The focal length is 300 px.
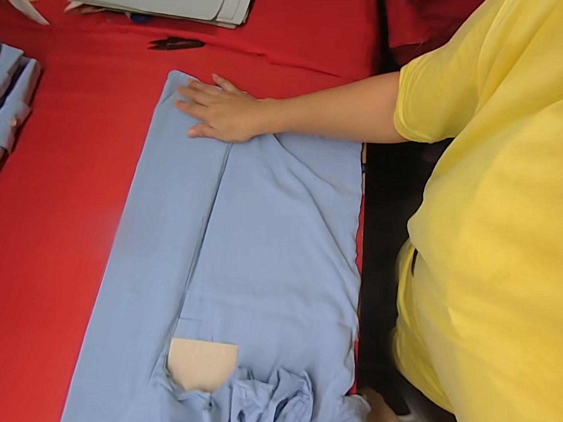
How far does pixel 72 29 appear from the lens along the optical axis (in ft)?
1.811

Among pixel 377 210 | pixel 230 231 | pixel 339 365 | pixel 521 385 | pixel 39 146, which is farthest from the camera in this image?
pixel 377 210

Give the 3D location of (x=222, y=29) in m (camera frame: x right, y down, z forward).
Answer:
(-0.104, -0.322, 0.530)

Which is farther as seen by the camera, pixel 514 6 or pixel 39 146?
pixel 39 146

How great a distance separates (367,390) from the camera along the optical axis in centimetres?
63.0

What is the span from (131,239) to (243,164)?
0.636ft

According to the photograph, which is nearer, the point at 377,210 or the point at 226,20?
the point at 226,20

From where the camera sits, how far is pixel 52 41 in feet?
1.793

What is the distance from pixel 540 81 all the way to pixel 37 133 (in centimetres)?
66.1

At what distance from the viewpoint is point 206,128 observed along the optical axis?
45.6 cm

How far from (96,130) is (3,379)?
0.393m

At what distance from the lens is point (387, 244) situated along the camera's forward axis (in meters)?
1.162

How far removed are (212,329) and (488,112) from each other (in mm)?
377

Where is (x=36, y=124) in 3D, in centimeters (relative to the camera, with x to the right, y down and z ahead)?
(-42.0, -14.8, 51.4)

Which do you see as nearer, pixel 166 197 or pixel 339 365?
pixel 339 365

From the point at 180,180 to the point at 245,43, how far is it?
27.4cm

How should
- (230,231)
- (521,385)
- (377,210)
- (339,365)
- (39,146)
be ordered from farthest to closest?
(377,210)
(39,146)
(230,231)
(339,365)
(521,385)

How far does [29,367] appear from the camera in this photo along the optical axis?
41.7 cm

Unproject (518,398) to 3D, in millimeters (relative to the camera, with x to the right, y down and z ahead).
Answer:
(136, 108, 172)

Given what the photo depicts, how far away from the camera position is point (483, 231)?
0.195 m

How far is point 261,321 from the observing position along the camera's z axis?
40.0cm

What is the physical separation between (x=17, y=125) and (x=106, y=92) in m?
0.145

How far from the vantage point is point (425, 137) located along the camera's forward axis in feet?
1.096
